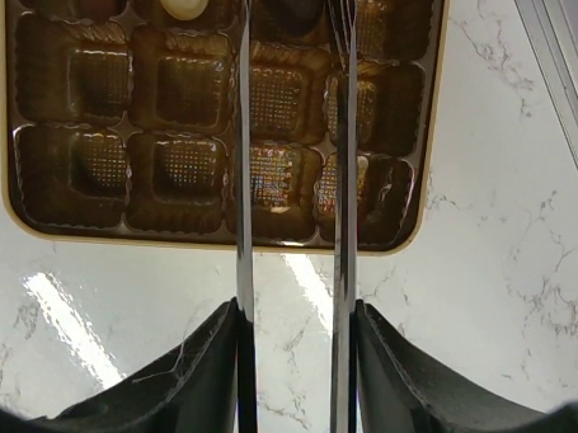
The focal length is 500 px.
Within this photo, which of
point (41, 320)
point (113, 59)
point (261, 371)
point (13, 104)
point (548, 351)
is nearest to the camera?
point (13, 104)

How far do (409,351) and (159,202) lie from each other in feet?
0.592

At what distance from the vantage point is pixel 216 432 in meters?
0.101

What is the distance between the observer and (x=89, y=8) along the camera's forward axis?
225 mm

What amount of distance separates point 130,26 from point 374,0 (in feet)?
0.403

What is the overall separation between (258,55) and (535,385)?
27.3cm

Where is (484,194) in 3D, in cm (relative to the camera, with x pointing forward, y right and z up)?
(29.5, 11.7, 1.3)

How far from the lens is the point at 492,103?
0.946 ft

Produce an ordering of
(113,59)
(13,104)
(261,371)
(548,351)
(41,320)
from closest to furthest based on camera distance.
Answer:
(13,104) → (113,59) → (41,320) → (261,371) → (548,351)

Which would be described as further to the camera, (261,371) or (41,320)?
(261,371)

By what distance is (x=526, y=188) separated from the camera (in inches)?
11.78

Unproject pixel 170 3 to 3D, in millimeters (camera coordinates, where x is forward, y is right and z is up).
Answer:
(219, -51, 91)

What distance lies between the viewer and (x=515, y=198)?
0.299 metres

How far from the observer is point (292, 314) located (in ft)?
0.944

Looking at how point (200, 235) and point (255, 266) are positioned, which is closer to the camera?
point (200, 235)

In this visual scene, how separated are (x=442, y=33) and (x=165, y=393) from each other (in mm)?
198

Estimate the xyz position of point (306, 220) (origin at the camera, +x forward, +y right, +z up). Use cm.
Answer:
(24.2, 0.9, -0.2)

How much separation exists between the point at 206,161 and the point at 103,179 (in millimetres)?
52

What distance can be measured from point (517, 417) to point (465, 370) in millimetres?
271

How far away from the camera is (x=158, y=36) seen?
0.225 metres

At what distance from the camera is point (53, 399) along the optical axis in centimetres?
27.3

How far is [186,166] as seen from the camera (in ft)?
0.848

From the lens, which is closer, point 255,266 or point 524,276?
point 255,266
